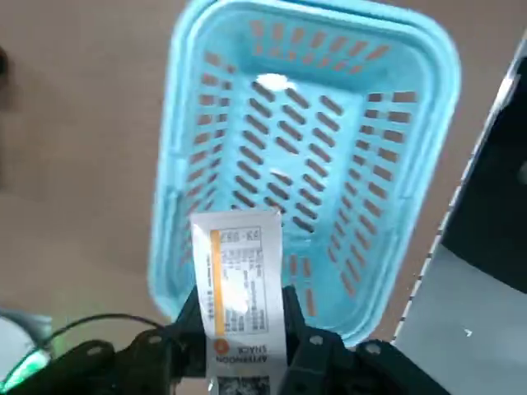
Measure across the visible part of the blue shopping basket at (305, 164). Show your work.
Actual span ≈ 23.4 cm
Opposite edges: (160, 142), (428, 184)
Span in pixels = √((428 − 160)² + (184 − 142)²) = 271 px
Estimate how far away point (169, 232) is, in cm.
29.9
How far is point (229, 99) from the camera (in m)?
0.404
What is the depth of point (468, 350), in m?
1.451
